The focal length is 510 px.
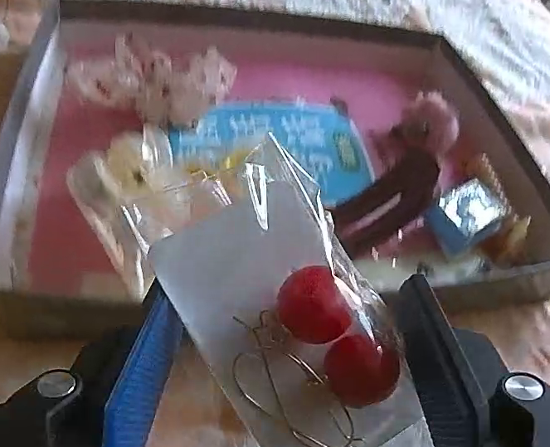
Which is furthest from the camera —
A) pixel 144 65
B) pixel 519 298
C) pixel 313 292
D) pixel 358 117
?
pixel 358 117

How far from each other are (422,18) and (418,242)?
300 mm

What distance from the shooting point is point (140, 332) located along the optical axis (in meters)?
0.10

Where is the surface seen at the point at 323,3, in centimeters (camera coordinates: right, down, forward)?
(4.6, -20.6, 44.9)

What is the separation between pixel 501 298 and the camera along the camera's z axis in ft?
0.83

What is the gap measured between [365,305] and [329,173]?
19.1cm

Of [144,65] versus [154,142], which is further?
[144,65]

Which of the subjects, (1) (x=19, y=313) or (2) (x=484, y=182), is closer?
(1) (x=19, y=313)

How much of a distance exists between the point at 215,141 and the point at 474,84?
0.20 meters

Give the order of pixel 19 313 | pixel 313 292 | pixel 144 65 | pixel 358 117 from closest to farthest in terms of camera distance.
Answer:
pixel 313 292 < pixel 19 313 < pixel 144 65 < pixel 358 117

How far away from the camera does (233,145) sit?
283 mm

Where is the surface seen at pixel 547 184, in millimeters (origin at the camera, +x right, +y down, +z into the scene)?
(167, -20, 281)

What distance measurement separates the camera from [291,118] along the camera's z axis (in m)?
0.32

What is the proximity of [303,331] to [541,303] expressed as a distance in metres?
0.23

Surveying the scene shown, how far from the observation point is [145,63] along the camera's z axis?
30.0cm

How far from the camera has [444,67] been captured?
0.38 metres

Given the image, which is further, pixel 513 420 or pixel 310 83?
pixel 310 83

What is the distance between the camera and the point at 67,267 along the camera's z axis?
0.22m

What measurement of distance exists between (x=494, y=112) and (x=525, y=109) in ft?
0.29

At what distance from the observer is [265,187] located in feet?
0.38

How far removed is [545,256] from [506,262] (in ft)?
0.08

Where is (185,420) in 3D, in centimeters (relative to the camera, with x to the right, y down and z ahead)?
(-3.6, 8.0, 19.3)

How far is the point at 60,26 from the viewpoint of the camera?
1.016ft
